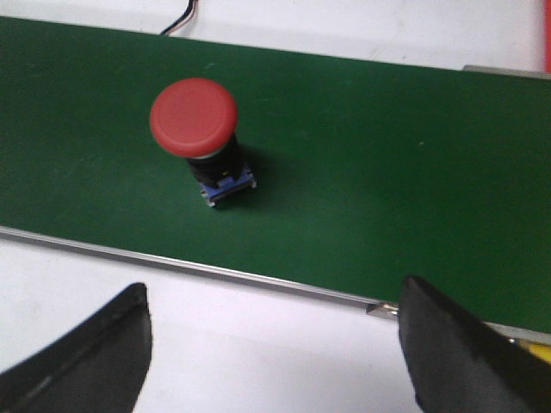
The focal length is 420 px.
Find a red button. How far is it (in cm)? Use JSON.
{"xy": [194, 114], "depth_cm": 18.2}
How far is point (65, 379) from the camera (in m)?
0.071
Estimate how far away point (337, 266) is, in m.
0.231
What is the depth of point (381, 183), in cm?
24.4
